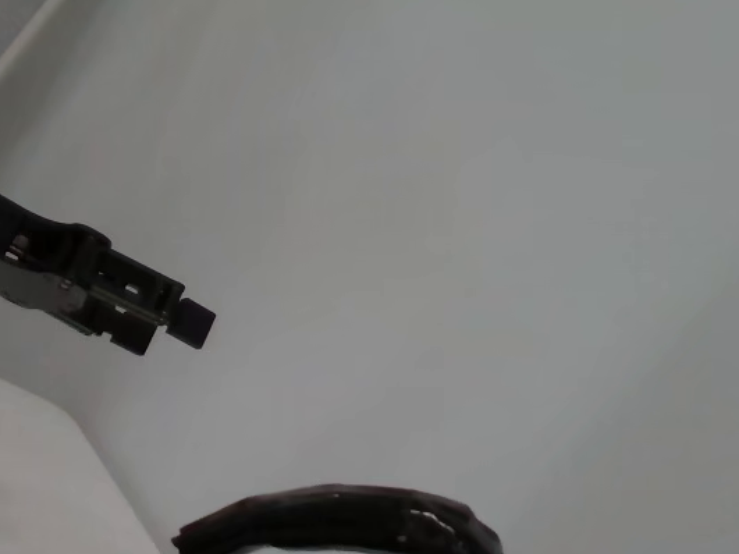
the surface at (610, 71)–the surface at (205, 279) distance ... 38.0 cm
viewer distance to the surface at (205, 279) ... 74.8 cm
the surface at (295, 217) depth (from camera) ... 71.3 cm
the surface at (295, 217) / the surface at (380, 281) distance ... 12.4 cm
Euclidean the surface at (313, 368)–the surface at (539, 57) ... 28.6 cm
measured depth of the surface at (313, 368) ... 62.7 cm
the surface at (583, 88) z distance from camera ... 59.5 cm
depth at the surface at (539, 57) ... 63.1 cm
